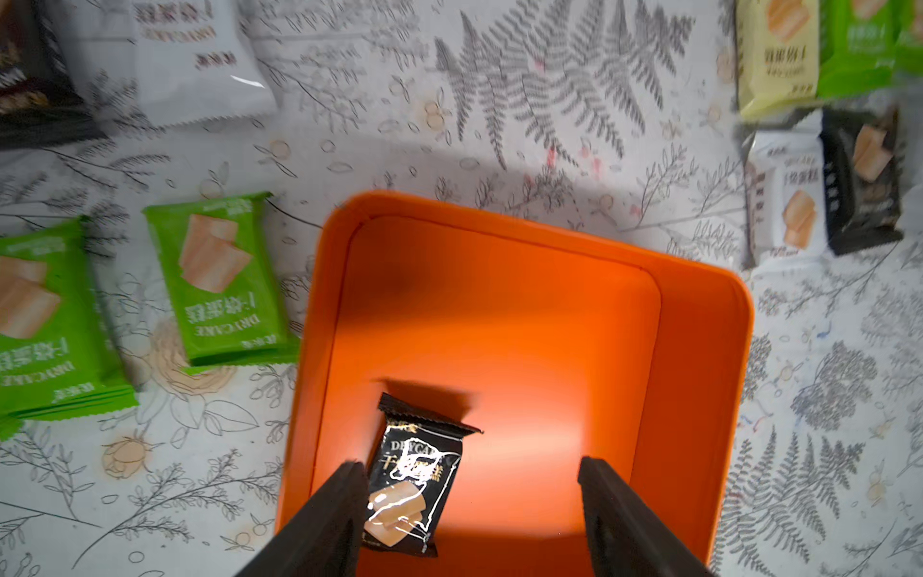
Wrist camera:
Q: To line up with the shallow bright-orange square storage box at pixel (500, 310), should the gripper head left or head right?
A: Right
Q: Could you check whether the gripper is right or left of the single black sealed cookie packet at pixel (414, 480) in this image?
A: Right
Q: In the image, should the shallow bright-orange square storage box at pixel (500, 310) move up or down to reach the single black sealed cookie packet at pixel (414, 480)?
A: Down
